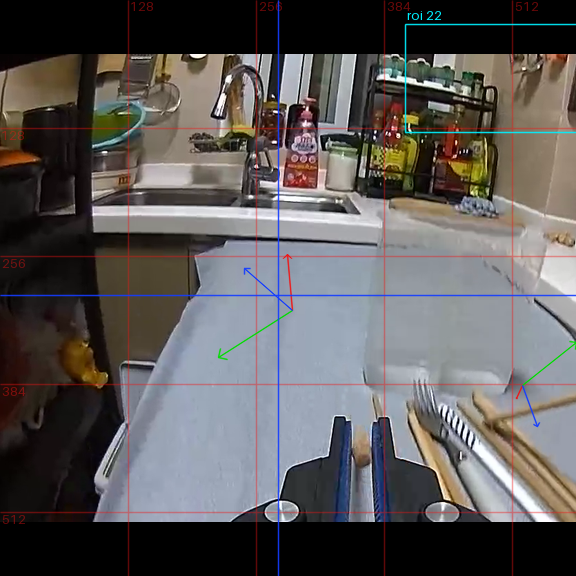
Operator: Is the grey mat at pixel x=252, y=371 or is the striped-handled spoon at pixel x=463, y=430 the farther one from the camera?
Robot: The grey mat.
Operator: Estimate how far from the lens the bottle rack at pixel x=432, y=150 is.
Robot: ~1225 millimeters.
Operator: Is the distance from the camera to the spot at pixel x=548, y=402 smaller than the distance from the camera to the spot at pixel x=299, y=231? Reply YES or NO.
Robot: YES.
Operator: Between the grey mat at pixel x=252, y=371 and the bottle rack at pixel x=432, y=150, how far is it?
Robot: ~1087 millimeters.
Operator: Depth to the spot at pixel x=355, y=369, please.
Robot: ~404 millimeters.
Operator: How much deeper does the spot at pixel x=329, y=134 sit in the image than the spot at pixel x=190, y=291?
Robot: ~495 millimeters.
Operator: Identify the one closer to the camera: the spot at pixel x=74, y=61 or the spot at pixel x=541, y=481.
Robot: The spot at pixel x=541, y=481.
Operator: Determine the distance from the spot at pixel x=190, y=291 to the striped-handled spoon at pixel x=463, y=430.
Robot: ~670 millimeters.
